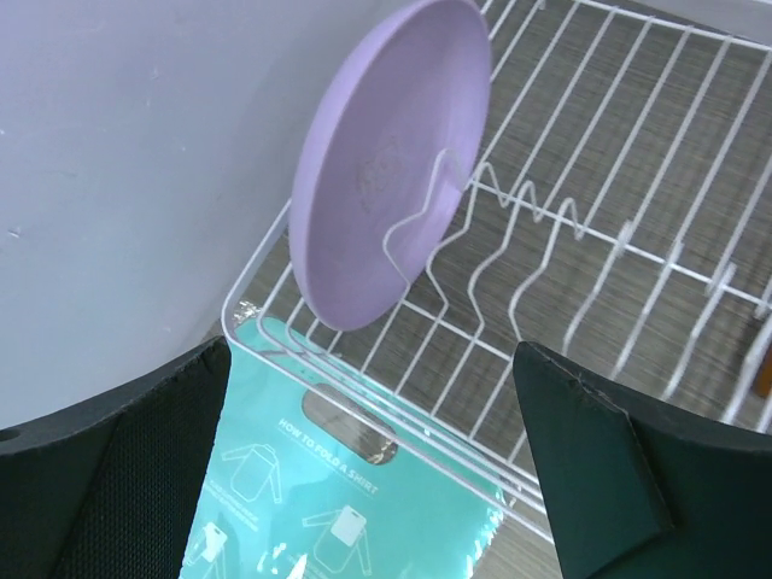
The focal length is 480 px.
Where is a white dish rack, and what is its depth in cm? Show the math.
Location: (569, 220)
Opposite edges: (441, 451), (707, 30)
Apparent size = √((707 - 441)² + (451 - 30)²) = 498 px
Real size ≈ 38.1 cm
Depth = focal length · real size / apparent size = 480 · 38.1 / 498 = 36.7 cm
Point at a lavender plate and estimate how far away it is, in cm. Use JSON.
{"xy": [405, 99], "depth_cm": 27.4}
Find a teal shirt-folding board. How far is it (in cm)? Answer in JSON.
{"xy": [293, 507], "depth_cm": 35.0}
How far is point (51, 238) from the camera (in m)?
0.273
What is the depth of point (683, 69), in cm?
37.1
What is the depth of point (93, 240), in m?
0.296
